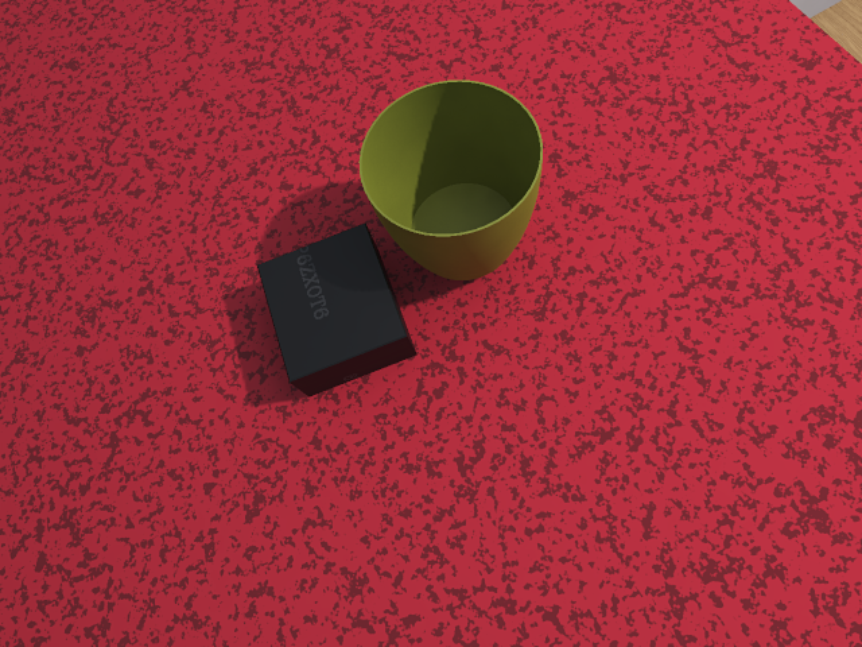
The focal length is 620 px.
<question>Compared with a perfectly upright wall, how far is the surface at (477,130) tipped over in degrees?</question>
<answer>Approx. 8 degrees</answer>
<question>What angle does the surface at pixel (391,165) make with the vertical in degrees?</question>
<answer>Approx. 8 degrees</answer>
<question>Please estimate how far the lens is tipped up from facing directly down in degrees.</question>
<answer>Approx. 22 degrees</answer>
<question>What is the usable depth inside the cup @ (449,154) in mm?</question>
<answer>Approx. 82 mm</answer>
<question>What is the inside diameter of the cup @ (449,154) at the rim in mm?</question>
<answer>Approx. 97 mm</answer>
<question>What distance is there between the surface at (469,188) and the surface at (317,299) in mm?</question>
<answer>Approx. 131 mm</answer>
